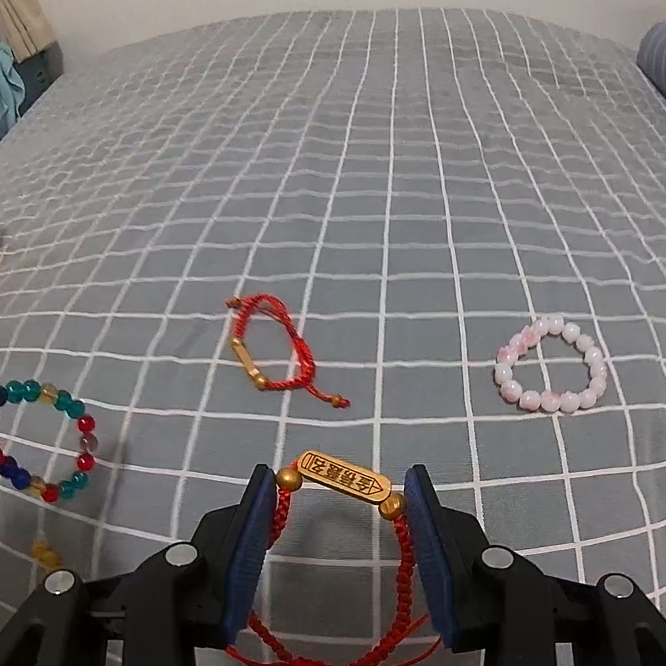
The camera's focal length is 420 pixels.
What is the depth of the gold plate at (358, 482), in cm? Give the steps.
Physical size ≈ 3.0 cm
Opposite edges: (297, 460), (390, 494)
Size in the image = √((390 − 297)² + (494 − 460)²) = 99 px
Depth = focal length × physical size / size in the image = 420 × 3.0 / 99 = 12.7 cm
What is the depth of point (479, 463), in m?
0.197
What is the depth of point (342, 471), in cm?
12.2
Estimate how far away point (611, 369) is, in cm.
21.9
